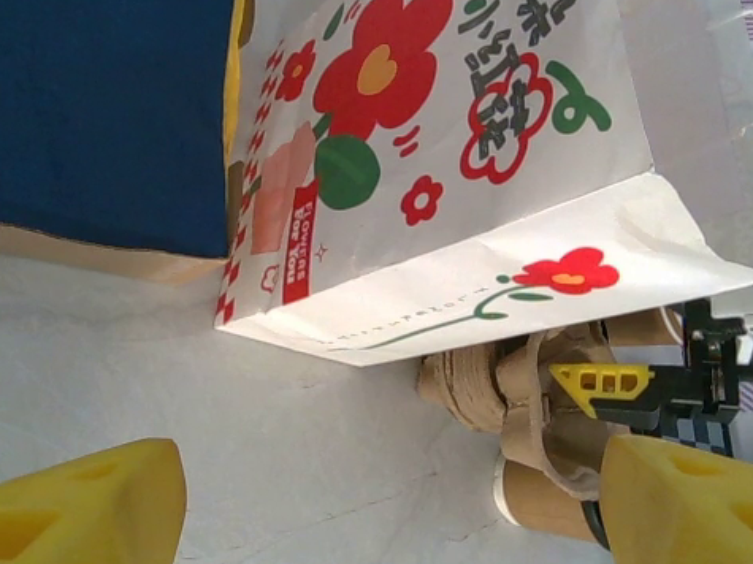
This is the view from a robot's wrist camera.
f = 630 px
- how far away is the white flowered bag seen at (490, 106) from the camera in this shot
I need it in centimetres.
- Looks like 23.5 centimeters.
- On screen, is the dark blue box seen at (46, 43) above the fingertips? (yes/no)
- Yes.
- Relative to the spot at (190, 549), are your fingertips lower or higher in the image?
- The fingertips are higher in the image.
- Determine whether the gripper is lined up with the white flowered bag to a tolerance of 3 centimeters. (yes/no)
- no
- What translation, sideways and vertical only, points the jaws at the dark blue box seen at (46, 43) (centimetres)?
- 16.6 centimeters to the left and 2.4 centimeters up should do it.
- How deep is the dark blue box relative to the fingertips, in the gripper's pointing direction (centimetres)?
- Around 24.4 centimeters forward.
